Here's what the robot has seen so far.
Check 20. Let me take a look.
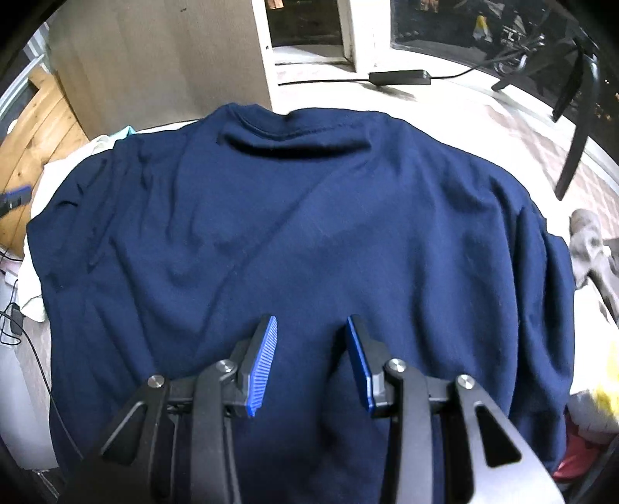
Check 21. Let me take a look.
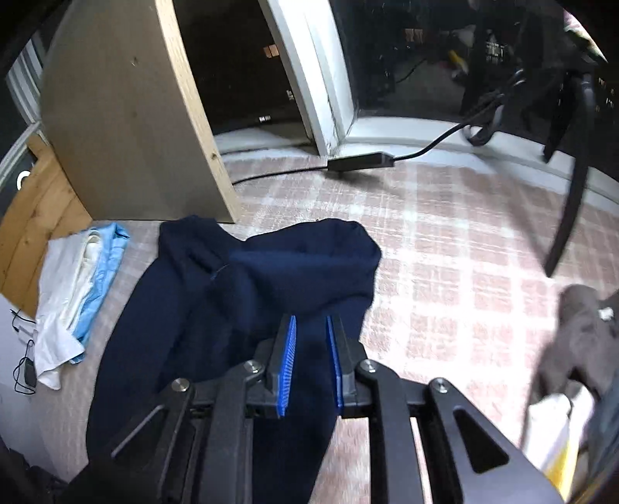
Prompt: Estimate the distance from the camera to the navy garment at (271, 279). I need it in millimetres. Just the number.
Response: 160

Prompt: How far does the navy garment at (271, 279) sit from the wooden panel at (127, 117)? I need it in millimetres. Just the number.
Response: 242

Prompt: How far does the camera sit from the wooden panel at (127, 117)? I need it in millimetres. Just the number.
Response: 169

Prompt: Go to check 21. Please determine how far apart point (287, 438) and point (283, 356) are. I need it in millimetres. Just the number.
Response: 85

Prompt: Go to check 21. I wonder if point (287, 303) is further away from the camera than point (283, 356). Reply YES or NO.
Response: YES

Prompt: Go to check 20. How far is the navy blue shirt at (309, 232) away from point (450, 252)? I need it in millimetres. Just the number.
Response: 86

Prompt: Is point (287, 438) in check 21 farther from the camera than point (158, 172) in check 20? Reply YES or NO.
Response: NO

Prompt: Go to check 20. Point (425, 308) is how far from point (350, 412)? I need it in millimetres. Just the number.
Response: 65

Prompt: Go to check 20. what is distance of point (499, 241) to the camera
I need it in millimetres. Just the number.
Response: 112

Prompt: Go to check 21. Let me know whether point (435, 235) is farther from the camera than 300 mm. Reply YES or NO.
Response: NO

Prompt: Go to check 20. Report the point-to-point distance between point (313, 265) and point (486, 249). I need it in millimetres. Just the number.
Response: 106

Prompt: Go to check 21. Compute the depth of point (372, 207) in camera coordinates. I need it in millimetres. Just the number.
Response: 240

